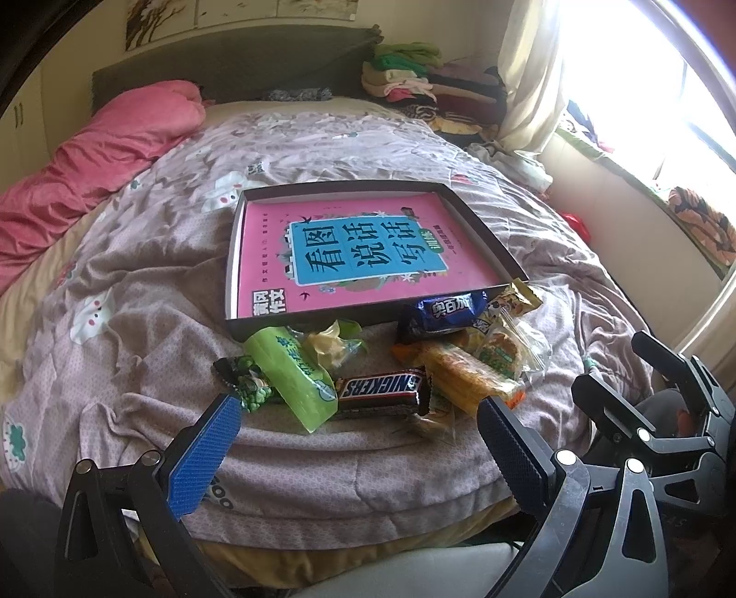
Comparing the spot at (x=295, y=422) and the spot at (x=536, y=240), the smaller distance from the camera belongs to the spot at (x=295, y=422).
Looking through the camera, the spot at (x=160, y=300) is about 0.23 metres away.
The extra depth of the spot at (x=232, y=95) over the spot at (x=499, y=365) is 1.13 metres.
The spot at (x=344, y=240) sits 0.32 metres from the camera.
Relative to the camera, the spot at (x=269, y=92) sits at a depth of 1.33 metres.
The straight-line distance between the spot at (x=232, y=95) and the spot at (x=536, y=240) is 2.01 metres.
